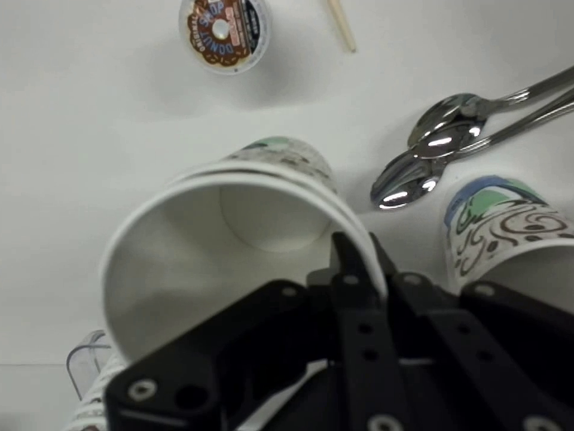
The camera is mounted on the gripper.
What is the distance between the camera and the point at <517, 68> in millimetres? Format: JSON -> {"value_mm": 268}
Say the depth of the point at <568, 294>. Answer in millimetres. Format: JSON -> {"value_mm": 243}
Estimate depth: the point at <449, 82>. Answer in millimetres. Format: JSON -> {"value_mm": 277}
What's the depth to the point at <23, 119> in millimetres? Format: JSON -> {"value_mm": 326}
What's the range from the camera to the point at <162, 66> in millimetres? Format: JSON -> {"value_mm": 294}
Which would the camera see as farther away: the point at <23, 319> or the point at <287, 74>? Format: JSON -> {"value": "point at <23, 319>"}
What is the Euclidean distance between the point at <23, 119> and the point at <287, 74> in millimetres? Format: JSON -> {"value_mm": 205}
